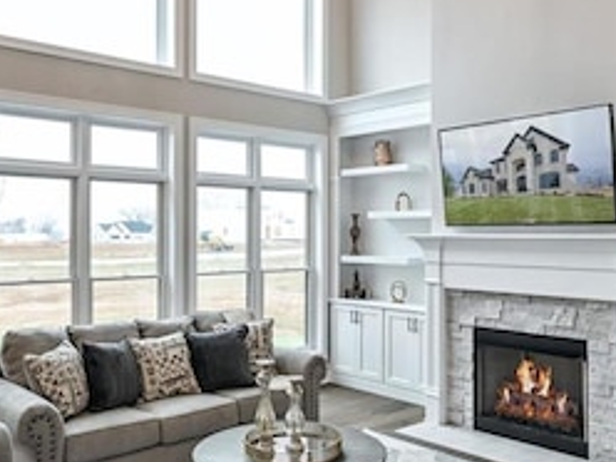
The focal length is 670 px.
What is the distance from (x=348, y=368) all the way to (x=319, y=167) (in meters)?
2.15

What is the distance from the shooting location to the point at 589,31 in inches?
184

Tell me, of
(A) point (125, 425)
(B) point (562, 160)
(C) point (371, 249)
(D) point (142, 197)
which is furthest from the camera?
(C) point (371, 249)

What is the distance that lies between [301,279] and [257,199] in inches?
40.5

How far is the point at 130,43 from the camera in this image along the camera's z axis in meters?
5.81

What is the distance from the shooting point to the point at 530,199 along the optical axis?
4.90 meters

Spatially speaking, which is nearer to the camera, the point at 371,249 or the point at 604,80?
the point at 604,80

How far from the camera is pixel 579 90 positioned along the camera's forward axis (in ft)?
15.5

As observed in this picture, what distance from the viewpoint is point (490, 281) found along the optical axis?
17.1 feet

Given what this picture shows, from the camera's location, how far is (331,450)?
3423 mm

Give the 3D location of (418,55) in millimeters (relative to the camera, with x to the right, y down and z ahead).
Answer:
(1104, -1759, 6740)

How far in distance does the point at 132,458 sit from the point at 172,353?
83cm

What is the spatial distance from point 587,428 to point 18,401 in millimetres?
3721

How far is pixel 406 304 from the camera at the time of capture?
668cm

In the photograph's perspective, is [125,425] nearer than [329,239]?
Yes

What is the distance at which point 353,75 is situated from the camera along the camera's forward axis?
292 inches

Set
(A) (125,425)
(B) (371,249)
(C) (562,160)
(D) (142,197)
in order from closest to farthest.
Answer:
(A) (125,425), (C) (562,160), (D) (142,197), (B) (371,249)

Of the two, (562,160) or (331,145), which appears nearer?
(562,160)

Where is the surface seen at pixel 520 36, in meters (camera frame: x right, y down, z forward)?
(1.59, -1.47, 5.06)

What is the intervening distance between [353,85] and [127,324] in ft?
12.7

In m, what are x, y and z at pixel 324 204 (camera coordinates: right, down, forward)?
(0.16, -0.28, 7.17)

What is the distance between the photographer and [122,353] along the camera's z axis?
14.3ft

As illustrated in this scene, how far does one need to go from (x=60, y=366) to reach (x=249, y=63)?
381 centimetres
